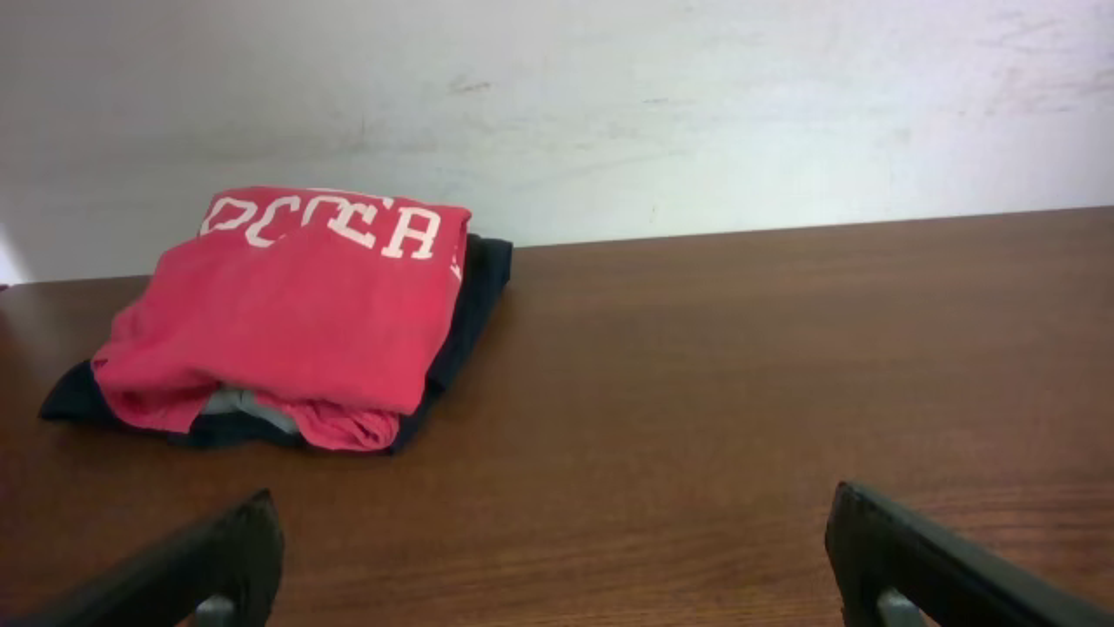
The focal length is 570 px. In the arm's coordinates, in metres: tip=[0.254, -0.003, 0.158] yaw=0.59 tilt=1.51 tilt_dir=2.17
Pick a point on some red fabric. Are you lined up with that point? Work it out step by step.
Red fabric: pixel (291, 310)
Where the gripper would land if lowered vertically: below the image
Error right in the image ≈ -0.168 m
Error up in the image ≈ 0.231 m
Image right, in the arm's axes = (cos(yaw), sin(yaw)) = (cos(0.59), sin(0.59)) = (0.831, 0.556)
Image up, in the arm's axes = (-sin(yaw), cos(yaw)) = (-0.556, 0.831)
Move = error right * image right + error up * image up = -0.168 * (0.831, 0.556) + 0.231 * (-0.556, 0.831) = (-0.268, 0.099) m
Target = tip + move = (0.254, -0.003) + (-0.268, 0.099) = (-0.014, 0.096) m
Distance to move = sqrt((-0.268)^2 + 0.099^2) = 0.286 m
Lined up (within 0.02 m)? 0.286 >= 0.02, so no
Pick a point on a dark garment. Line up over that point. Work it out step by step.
Dark garment: pixel (75, 403)
Where the gripper would land if lowered vertically: below the image
Error right in the image ≈ -0.343 m
Error up in the image ≈ 0.238 m
Image right, in the arm's axes = (cos(yaw), sin(yaw)) = (cos(0.59), sin(0.59)) = (0.831, 0.556)
Image up, in the arm's axes = (-sin(yaw), cos(yaw)) = (-0.556, 0.831)
Move = error right * image right + error up * image up = -0.343 * (0.831, 0.556) + 0.238 * (-0.556, 0.831) = (-0.417, 0.007) m
Target = tip + move = (0.254, -0.003) + (-0.417, 0.007) = (-0.163, 0.004) m
Distance to move = sqrt((-0.417)^2 + 0.007^2) = 0.417 m
Lined up before moving (within 0.02 m)? 0.417 >= 0.02, so no
